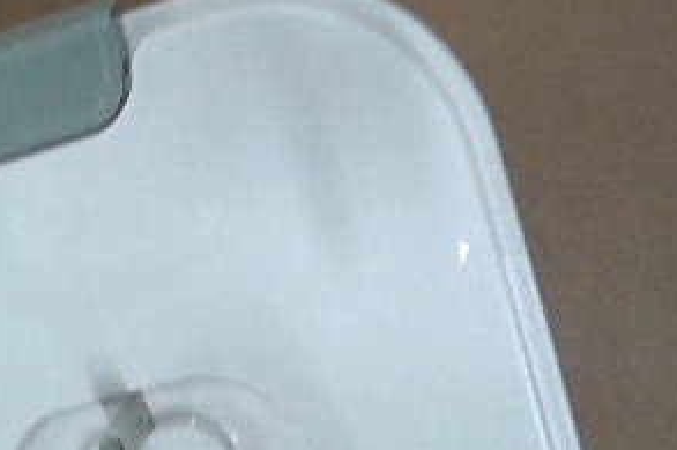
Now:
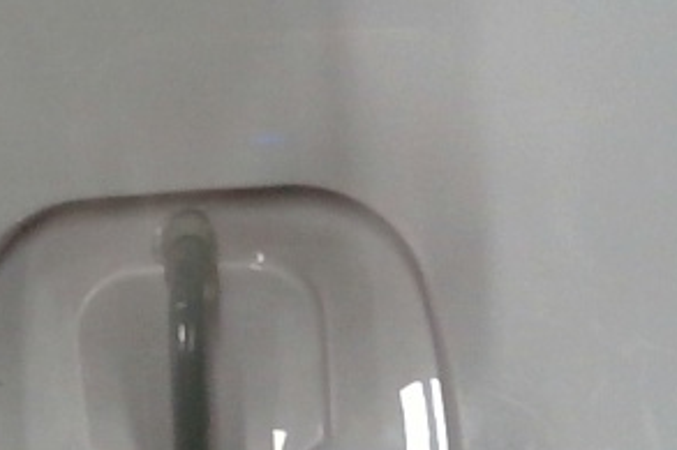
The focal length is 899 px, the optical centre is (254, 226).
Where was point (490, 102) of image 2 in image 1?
[312, 318]
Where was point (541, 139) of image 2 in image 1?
[350, 335]
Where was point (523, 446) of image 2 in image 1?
out of view
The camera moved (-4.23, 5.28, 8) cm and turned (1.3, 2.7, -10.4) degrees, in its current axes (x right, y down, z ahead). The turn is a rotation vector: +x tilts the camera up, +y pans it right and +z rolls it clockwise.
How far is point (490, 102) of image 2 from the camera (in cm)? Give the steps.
Same point in image 1: (312, 318)
Lens distortion: small
Without the rotation = (312, 318) rotated by (-1.3, -2.7, 10.4) degrees = (250, 344)
Shift in y = 344 - 102 = 242 px
Pixels from centre = 344 - 226 = 118 px
Depth = (focal length · move down - pixels from centre · move ahead) / shift = (899 · 5.28 - 118 · 8) / 242 = (4746.72 - 944) / 242 = 3802.72 / 242 = 15.7 cm
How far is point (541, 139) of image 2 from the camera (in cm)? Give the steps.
Same point in image 1: (350, 335)
Lens distortion: small
Without the rotation = (350, 335) rotated by (-1.3, -2.7, 10.4) degrees = (285, 367)
Shift in x = 285 - 541 = -256 px
Pixels from centre = 285 - 254 = 31 px
Depth = (focal length · move right - pixels from centre · move ahead) / shift = (899 · (-4.23) - 31 · 8) / (-256) = (-3802.77 - 248) / (-256) = -4050.77 / (-256) = 15.8 cm
